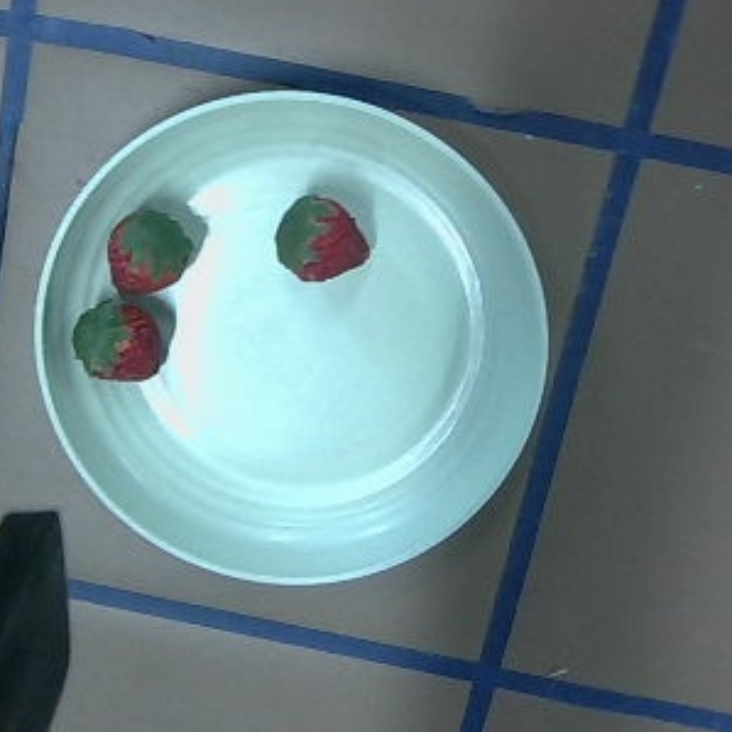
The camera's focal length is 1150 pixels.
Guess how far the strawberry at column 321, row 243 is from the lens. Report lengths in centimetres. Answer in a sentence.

In camera coordinates, the strawberry at column 321, row 243 has a depth of 42.1 cm.

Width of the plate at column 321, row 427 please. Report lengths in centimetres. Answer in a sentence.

To fit around the plate at column 321, row 427, the fingers should spread 19.6 cm.

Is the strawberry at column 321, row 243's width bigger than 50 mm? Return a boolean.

false

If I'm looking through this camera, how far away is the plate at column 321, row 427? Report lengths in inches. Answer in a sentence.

Measured from the camera, the plate at column 321, row 427 is 18.3 in away.

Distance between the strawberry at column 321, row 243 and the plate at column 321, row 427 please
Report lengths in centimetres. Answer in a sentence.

The direct distance between the strawberry at column 321, row 243 and the plate at column 321, row 427 works out to 8.6 cm.

